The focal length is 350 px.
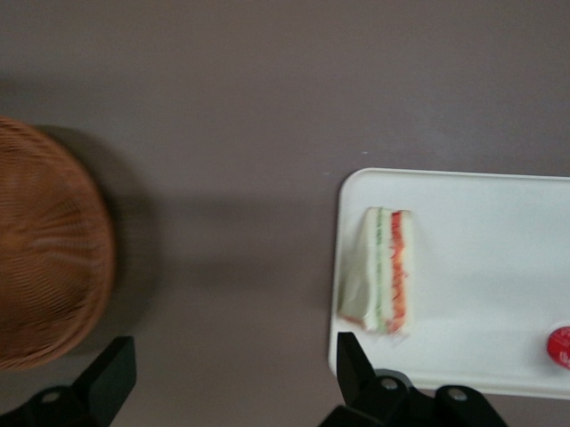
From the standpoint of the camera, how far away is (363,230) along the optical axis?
1.322 ft

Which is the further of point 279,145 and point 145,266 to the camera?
point 145,266

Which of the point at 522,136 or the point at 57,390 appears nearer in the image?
the point at 57,390

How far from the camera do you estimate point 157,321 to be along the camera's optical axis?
440 mm

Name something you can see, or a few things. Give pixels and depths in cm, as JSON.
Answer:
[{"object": "tray", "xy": [499, 267], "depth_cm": 40.5}]

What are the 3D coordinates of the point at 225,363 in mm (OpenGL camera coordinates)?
(-79, -187, -443)

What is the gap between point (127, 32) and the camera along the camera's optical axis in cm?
39.7

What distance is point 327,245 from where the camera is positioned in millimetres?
416

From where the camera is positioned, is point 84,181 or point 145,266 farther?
point 145,266

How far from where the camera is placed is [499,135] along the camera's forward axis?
388mm

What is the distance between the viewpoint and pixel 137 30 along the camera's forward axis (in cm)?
39.7

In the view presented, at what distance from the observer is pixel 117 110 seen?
0.409 m

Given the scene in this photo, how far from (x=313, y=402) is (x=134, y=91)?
0.444 metres

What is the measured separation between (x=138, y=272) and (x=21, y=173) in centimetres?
17.8

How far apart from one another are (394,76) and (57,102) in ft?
1.301

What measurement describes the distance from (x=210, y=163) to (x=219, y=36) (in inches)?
5.70

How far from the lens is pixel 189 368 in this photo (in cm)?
44.6

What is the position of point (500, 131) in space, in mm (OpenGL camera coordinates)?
(240, 98, -387)
